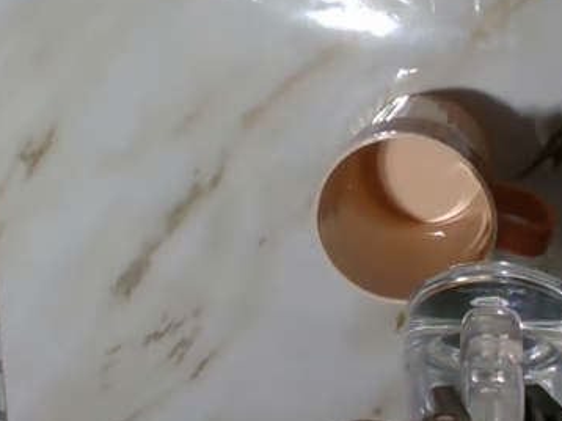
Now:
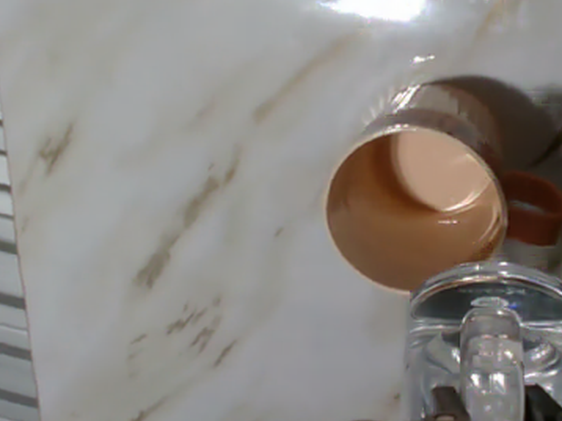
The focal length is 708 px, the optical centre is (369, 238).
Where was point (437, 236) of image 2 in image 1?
[424, 246]
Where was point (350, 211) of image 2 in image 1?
[339, 219]
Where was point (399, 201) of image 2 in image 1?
[386, 212]
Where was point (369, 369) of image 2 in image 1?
[350, 382]
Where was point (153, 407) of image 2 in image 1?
[126, 420]
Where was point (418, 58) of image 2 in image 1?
[403, 71]
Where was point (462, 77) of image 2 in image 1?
[450, 89]
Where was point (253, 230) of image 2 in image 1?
[237, 238]
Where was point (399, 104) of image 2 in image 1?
[389, 113]
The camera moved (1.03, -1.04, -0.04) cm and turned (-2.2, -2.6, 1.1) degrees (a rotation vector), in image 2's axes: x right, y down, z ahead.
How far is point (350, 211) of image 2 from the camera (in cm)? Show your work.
Same point in image 1: (339, 219)
Lens distortion: small
With the camera's turn undone = (339, 219) rotated by (2.2, 2.6, -1.1) degrees = (371, 192)
Shift in x = 371 - 350 = 21 px
Pixels from centre = 371 - 369 = 2 px
Depth = (focal length * move right - pixels from centre * move ahead) / shift = (708 * 1.03 - 2 * (-0.04)) / 21 = (729.24 - (-0.08)) / 21 = 729.32 / 21 = 34.7 cm
